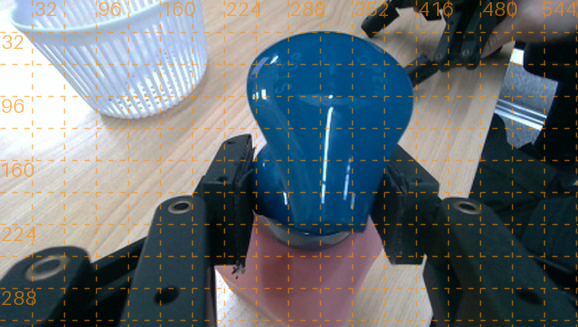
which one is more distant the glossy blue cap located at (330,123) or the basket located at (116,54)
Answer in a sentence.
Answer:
Of the two, the glossy blue cap located at (330,123) and the basket located at (116,54), the farther is the basket.
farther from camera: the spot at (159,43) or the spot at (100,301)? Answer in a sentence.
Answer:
When the spot at (159,43) and the spot at (100,301) are compared by camera distance, the farther is the spot at (159,43).
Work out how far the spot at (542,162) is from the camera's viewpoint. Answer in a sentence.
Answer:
Measured from the camera, the spot at (542,162) is 11.8 inches away.
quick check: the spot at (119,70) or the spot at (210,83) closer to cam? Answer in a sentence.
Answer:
Between the spot at (119,70) and the spot at (210,83), the one that comes first in depth is the spot at (119,70).
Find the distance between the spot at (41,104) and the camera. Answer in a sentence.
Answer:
The spot at (41,104) lies at roughly 11.2 inches from the camera.
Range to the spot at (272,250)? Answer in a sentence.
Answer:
From the lens, the spot at (272,250) is about 4.5 inches away.
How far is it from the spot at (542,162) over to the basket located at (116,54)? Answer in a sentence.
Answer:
Going straight from the spot at (542,162) to the basket located at (116,54) covers 15.8 inches.
